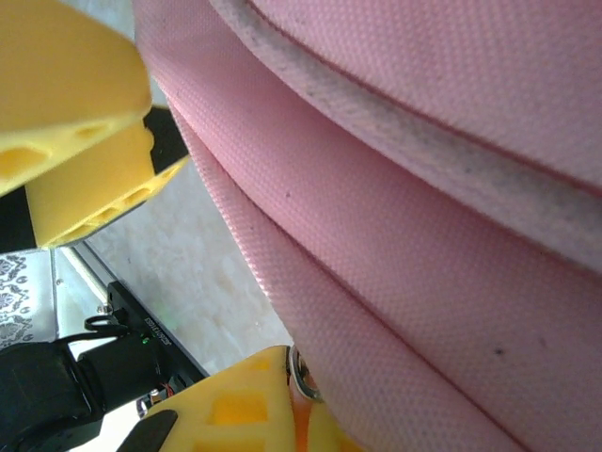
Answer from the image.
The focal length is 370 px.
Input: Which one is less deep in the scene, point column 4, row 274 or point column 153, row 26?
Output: point column 153, row 26
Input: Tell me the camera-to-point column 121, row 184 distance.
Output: 0.120 metres
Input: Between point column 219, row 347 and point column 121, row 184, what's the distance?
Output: 0.218 metres
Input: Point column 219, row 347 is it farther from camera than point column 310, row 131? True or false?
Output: true
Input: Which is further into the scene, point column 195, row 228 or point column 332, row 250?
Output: point column 195, row 228
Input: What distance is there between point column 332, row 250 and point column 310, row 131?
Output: 0.022 metres
